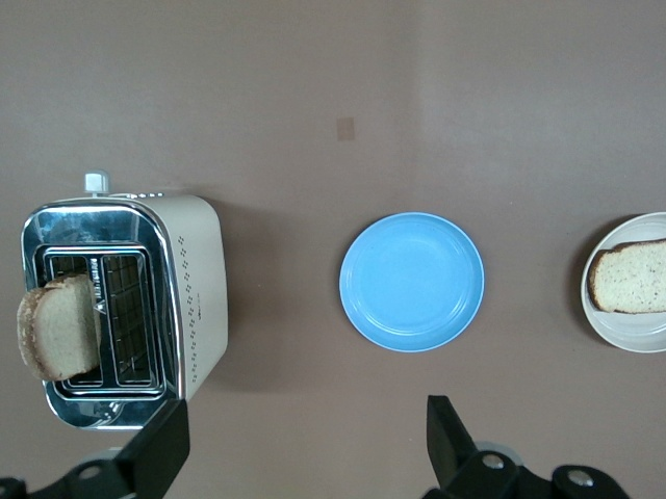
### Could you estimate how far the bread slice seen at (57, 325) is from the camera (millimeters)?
Relative to the camera, the bread slice seen at (57, 325) sits at a depth of 383 millimeters.

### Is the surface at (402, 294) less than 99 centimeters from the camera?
Yes

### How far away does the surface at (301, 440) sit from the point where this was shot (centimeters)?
The distance from the camera to the surface at (301, 440) is 62.5 centimeters.

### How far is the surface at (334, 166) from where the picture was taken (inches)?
Seen from the camera, the surface at (334, 166) lies at a depth of 21.7 inches.

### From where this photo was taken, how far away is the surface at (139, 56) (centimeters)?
The range from the camera to the surface at (139, 56) is 53.2 centimeters.

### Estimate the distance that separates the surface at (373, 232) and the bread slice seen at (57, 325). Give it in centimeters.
Going straight from the surface at (373, 232) to the bread slice seen at (57, 325) covers 37.0 centimeters.

